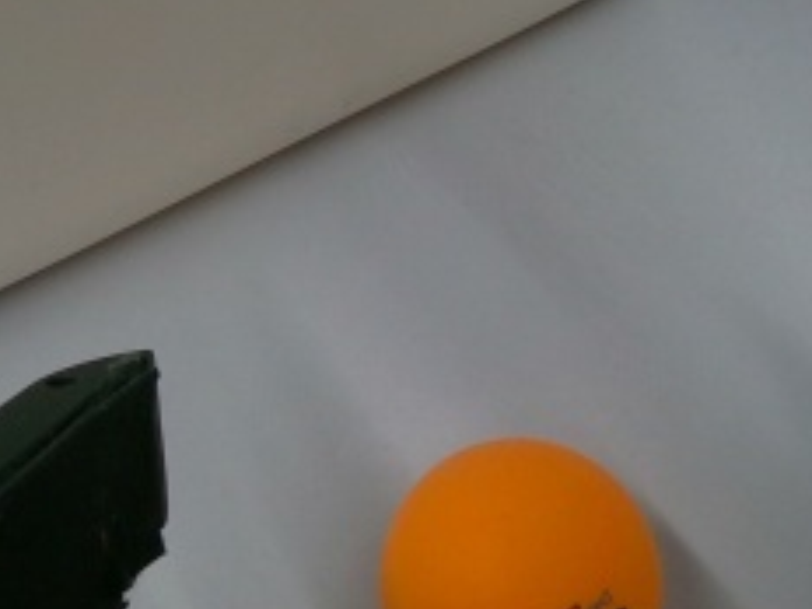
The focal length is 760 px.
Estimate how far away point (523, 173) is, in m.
0.18
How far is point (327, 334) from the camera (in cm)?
15.8
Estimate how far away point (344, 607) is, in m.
0.13
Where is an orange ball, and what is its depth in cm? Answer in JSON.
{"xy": [523, 582], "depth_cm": 9.3}
